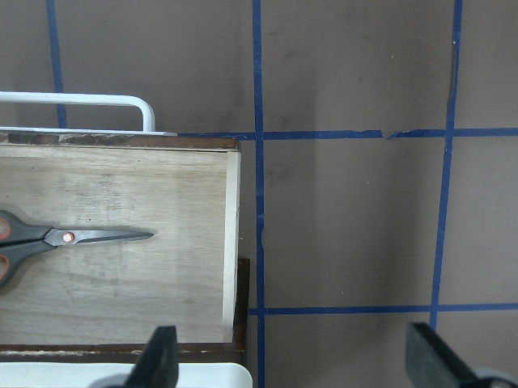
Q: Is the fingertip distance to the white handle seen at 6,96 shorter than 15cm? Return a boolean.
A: False
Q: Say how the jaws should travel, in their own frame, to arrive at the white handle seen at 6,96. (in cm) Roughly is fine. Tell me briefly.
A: The gripper should go 22cm left, 13cm up and 16cm forward.
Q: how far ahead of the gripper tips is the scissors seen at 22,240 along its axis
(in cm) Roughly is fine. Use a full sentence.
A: In the pointing direction, the distance still to close between the jaws and the scissors seen at 22,240 is 19cm.
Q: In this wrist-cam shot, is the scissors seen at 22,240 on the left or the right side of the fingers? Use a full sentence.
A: To reach the scissors seen at 22,240, the hand has to go left.
